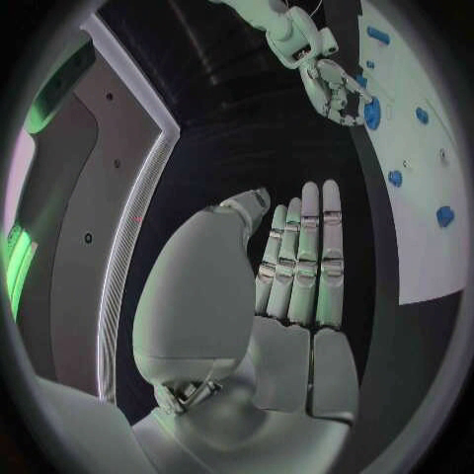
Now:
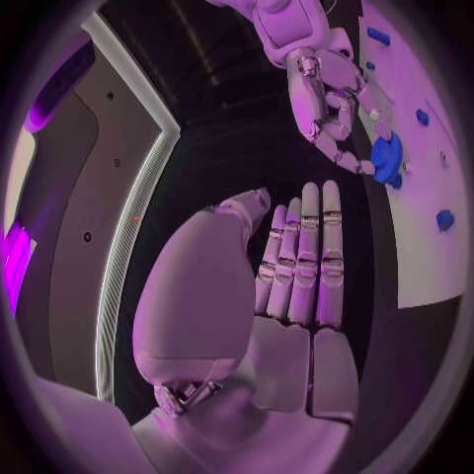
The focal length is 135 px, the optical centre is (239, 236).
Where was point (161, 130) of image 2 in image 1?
[161, 131]
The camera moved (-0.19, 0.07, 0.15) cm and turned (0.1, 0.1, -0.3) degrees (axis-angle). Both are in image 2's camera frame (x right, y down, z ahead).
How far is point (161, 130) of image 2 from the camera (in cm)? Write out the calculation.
Same point in image 1: (161, 131)
Lens distortion: too large to triangulate
Depth: about 149.2 cm
